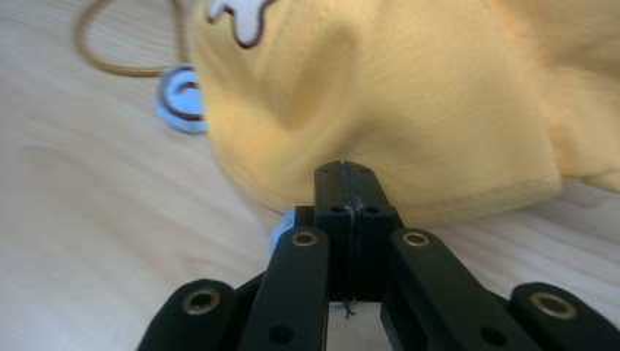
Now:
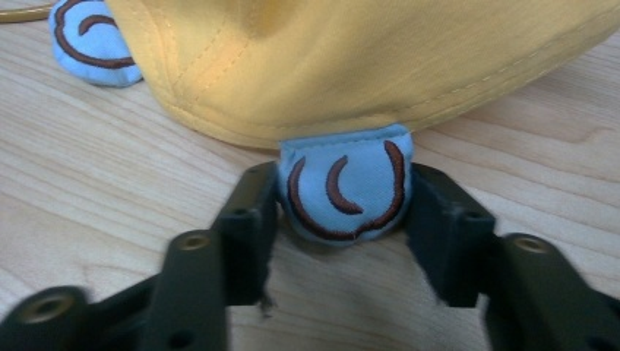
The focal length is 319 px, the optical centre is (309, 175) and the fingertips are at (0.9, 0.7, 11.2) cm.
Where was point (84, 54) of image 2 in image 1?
[173, 107]
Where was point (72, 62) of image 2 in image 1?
[164, 112]
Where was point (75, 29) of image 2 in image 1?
[173, 89]
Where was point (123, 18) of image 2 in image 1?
[205, 91]
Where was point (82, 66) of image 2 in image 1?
[170, 116]
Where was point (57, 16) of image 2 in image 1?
[165, 79]
